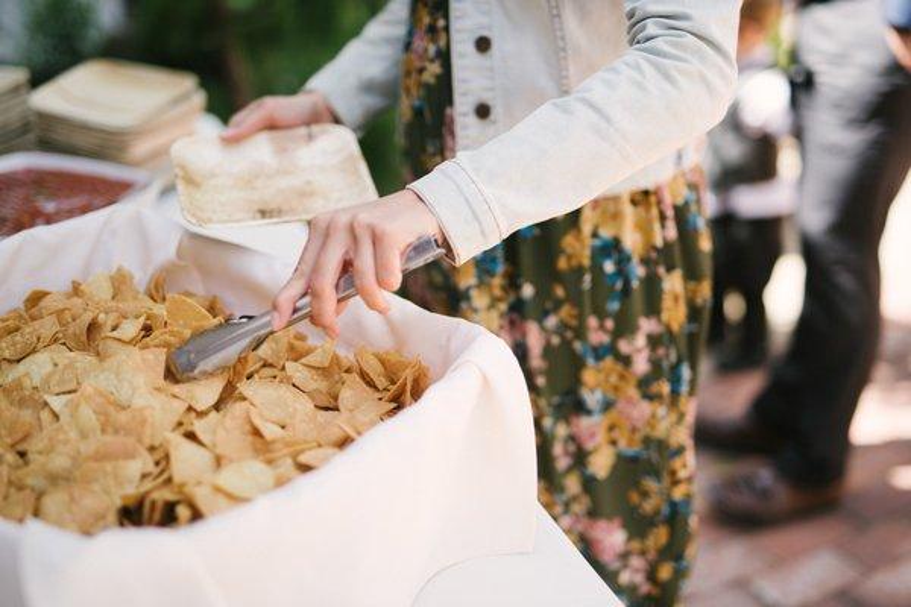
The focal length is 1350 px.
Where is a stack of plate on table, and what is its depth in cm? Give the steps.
Pixel: (117, 111)
Opposite edges: (34, 114), (204, 106)
Size in pixels = sqrt((204 - 34)^2 + (114 - 106)^2) = 170 px
True size ≈ 24.0 cm
Depth = focal length * true size / size in pixels = 1350 * 24.0 / 170 = 190.6 cm
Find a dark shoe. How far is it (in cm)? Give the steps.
Pixel: (769, 496)
Opposite edges: (709, 496), (840, 496)
Size in pixels = 840 - 709 = 131 px
True size ≈ 21.6 cm
Depth = focal length * true size / size in pixels = 1350 * 21.6 / 131 = 222.6 cm
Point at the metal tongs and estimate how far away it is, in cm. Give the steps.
Pixel: (260, 325)
Opposite edges: (172, 367), (439, 246)
Size in pixels = sqrt((439 - 172)^2 + (367 - 246)^2) = 293 px
True size ≈ 24.2 cm
Depth = focal length * true size / size in pixels = 1350 * 24.2 / 293 = 111.5 cm
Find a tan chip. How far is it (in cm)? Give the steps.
Pixel: (275, 399)
Opposite edges: (239, 387), (312, 408)
Size in pixels = sqrt((312 - 239)^2 + (408 - 387)^2) = 76 px
True size ≈ 6.2 cm
Depth = focal length * true size / size in pixels = 1350 * 6.2 / 76 = 110.1 cm
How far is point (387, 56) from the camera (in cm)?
153.4
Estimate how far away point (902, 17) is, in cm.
180.0
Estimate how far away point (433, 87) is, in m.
1.42
